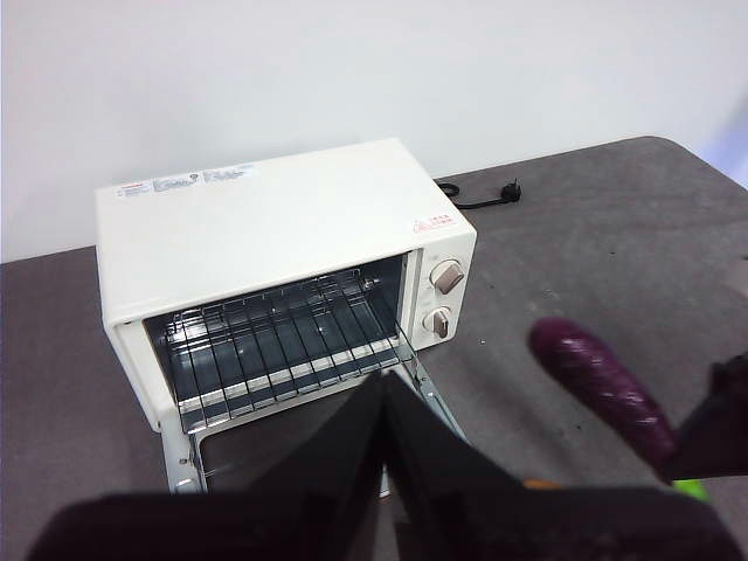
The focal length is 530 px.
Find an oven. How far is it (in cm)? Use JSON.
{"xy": [263, 283], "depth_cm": 48.0}
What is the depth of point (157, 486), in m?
0.56
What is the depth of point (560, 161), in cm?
105.9
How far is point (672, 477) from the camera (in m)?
0.31
